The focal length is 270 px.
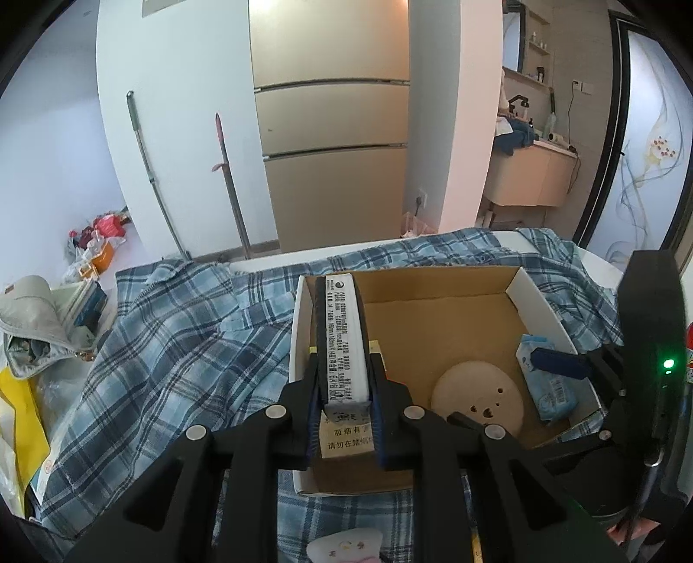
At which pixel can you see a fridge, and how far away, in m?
(334,130), 0.776 m

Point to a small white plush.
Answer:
(344, 546)

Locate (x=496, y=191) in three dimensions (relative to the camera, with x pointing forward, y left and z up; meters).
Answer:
(1.188, -0.799, 0.537)

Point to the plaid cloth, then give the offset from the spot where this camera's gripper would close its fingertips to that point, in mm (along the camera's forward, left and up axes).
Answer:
(165, 329), offset (84, 176, -1)

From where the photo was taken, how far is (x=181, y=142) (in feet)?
3.353

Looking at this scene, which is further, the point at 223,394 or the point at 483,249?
the point at 483,249

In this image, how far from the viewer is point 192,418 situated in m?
0.158

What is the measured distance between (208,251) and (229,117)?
0.850 meters

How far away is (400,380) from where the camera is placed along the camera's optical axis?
0.208 meters

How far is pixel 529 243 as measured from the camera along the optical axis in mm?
373

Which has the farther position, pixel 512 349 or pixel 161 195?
pixel 161 195

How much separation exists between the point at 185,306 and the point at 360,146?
0.829 meters

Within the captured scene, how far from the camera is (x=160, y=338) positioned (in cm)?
20.6

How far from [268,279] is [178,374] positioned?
14.6 centimetres

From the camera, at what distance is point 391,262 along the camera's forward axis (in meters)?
0.321

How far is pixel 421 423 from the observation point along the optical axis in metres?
0.072

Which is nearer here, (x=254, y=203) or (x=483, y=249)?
(x=483, y=249)

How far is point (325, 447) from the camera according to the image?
14.7cm

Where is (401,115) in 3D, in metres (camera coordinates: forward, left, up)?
(0.774, -0.193, 0.620)

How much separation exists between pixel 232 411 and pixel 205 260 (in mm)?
1630
